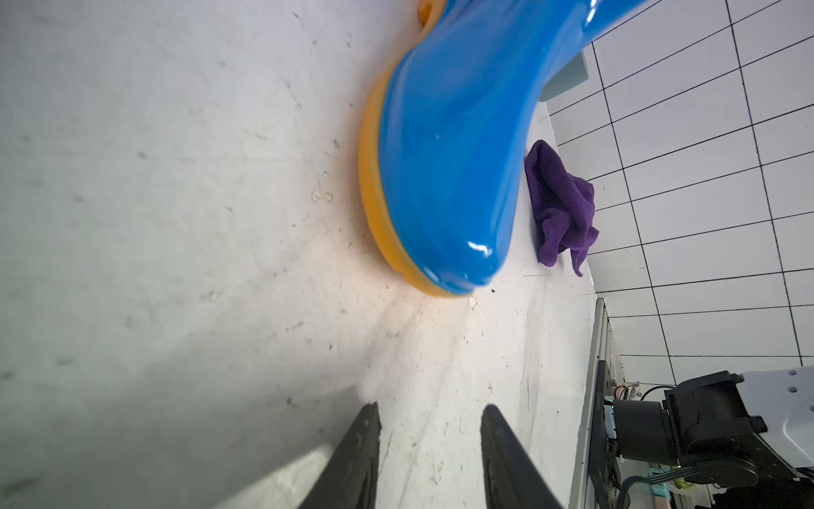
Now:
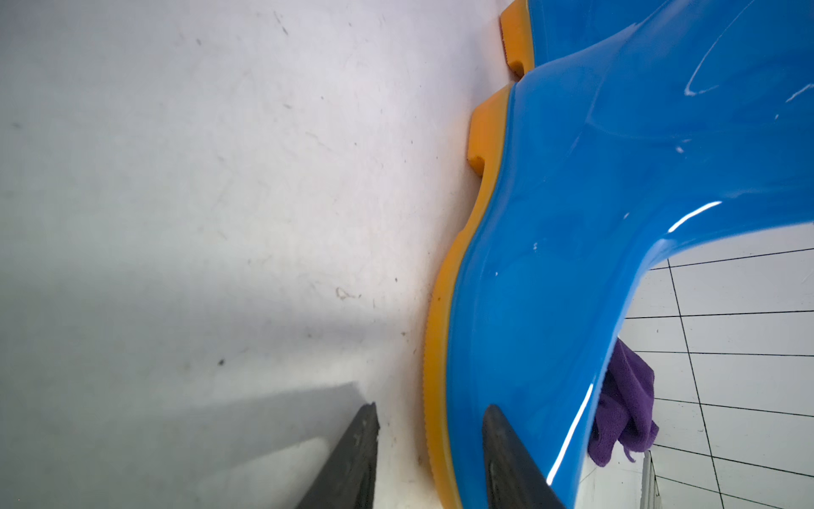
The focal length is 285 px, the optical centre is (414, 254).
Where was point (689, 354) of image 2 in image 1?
[632, 202]
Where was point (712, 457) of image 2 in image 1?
[652, 287]
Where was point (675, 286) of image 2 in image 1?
[617, 140]
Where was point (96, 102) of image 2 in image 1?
out of view
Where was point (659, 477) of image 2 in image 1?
[611, 318]
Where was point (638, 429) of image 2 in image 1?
[579, 227]
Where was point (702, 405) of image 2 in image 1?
[643, 245]
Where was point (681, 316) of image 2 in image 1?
[623, 168]
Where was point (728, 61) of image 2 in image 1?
out of view
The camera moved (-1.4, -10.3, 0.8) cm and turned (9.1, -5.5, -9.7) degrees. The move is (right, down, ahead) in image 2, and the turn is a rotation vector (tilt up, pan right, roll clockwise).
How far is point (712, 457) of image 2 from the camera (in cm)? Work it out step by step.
In image 1: (652, 287)
Lens distortion: small, but non-square pixels can throw off triangulation
Depth by eye ≈ 50.7 cm
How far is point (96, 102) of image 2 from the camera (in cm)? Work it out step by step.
In image 1: out of view, so can't triangulate
Depth by eye ≈ 6.0 cm
